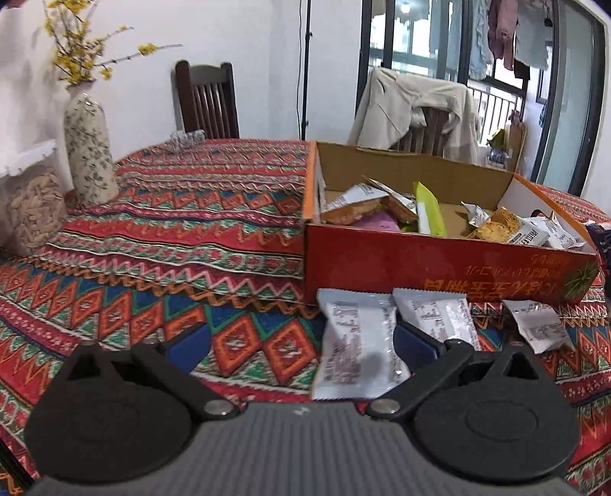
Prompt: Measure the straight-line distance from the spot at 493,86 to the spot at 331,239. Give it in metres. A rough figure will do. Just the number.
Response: 4.16

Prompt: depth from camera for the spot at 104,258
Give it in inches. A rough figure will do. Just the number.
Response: 10

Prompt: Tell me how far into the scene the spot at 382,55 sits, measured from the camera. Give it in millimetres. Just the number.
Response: 1543

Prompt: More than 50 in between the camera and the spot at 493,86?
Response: Yes

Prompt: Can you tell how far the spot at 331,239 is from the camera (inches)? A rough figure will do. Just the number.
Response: 7

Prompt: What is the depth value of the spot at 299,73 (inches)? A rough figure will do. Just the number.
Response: 56

